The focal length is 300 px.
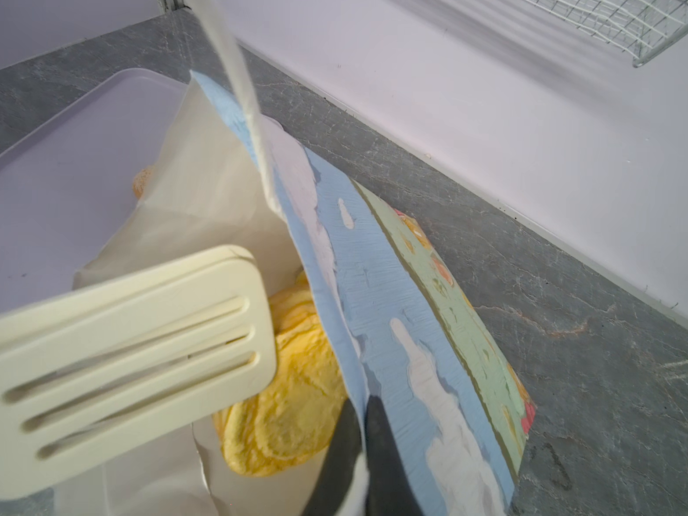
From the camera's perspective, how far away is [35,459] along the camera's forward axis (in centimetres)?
9.3

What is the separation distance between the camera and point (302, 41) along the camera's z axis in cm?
52.2

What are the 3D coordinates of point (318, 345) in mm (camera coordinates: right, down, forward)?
(-11, 38, 139)

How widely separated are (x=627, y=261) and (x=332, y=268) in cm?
57.2

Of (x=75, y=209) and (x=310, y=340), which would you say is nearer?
(x=310, y=340)

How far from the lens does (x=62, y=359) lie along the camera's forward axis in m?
0.091

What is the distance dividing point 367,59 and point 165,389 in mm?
519

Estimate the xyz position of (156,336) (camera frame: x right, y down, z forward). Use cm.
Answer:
(-6.1, 2.4, 10.2)

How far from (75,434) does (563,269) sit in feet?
1.781

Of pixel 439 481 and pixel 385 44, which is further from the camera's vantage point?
pixel 385 44

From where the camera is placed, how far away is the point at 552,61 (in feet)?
1.153

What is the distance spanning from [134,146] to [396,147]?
38.9 cm

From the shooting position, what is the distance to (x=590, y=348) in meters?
0.386

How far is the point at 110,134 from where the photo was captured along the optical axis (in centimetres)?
41.6

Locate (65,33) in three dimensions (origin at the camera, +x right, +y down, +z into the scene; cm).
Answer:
(-47.0, -35.6, 51.2)

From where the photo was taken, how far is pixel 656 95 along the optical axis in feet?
1.042

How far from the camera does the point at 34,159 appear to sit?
379 millimetres

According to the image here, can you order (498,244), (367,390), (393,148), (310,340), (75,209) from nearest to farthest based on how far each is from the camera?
(367,390) < (310,340) < (75,209) < (498,244) < (393,148)

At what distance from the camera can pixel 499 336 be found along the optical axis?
0.373 m

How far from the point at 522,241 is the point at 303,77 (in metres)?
0.472

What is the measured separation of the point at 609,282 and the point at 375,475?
0.556 m

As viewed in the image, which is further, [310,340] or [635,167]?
[635,167]

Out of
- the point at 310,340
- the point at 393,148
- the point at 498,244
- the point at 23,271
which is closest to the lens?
the point at 310,340
